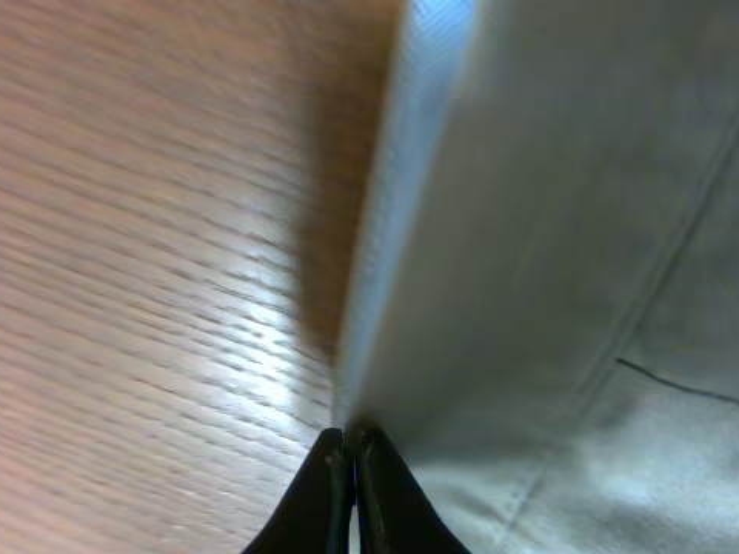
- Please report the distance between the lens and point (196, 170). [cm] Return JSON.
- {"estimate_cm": 9}
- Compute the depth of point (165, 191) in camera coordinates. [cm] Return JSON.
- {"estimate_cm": 9}
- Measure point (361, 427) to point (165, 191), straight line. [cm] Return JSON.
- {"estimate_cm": 6}
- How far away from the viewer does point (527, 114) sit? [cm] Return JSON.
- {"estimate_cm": 8}
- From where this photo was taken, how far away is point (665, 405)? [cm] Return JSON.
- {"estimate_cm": 10}
